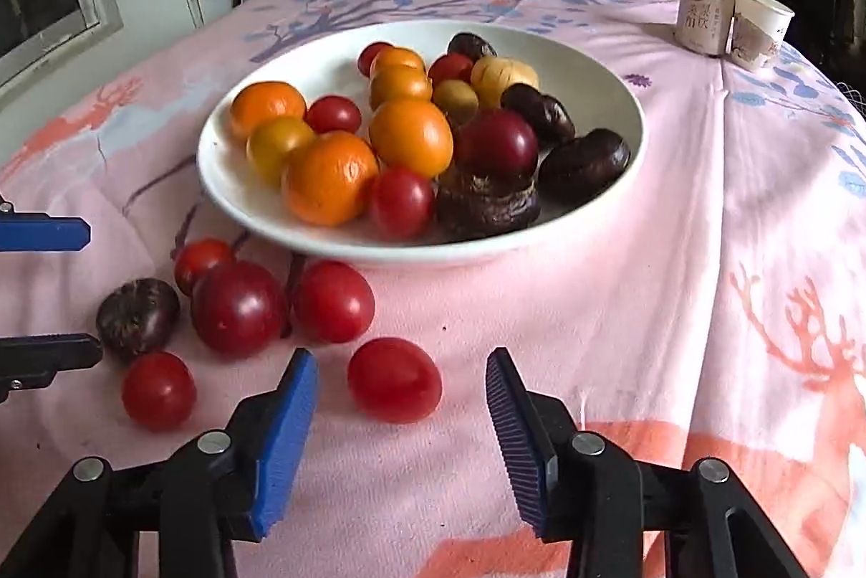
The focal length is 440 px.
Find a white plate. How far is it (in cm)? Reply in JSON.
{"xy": [623, 104], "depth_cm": 22.5}
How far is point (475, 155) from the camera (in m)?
0.200
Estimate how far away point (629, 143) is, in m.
0.198
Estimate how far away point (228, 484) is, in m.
0.069
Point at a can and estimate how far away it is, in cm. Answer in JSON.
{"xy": [703, 14], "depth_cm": 34.1}
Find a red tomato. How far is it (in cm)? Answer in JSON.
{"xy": [395, 380], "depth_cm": 13.1}
